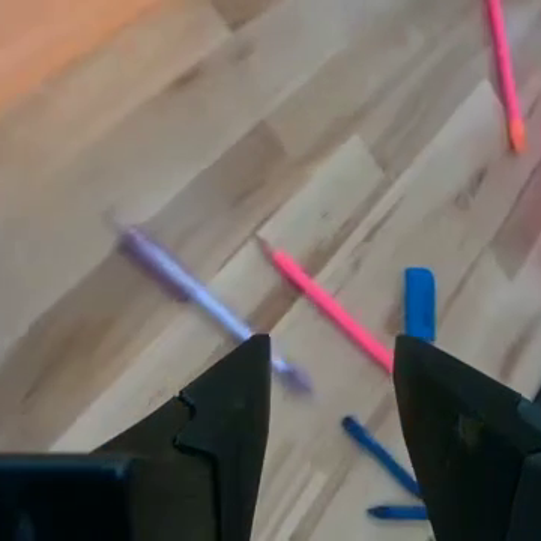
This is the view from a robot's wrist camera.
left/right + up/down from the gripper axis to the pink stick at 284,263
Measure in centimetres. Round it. Left by 2 centimetres, down by 3 centimetres
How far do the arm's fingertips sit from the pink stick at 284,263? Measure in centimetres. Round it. 17 centimetres
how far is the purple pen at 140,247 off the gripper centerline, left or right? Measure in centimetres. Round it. Left by 9 centimetres
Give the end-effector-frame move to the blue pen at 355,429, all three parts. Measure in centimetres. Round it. Right by 3 centimetres, down by 13 centimetres, forward by 15 centimetres
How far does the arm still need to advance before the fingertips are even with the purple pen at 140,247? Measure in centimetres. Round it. 13 centimetres
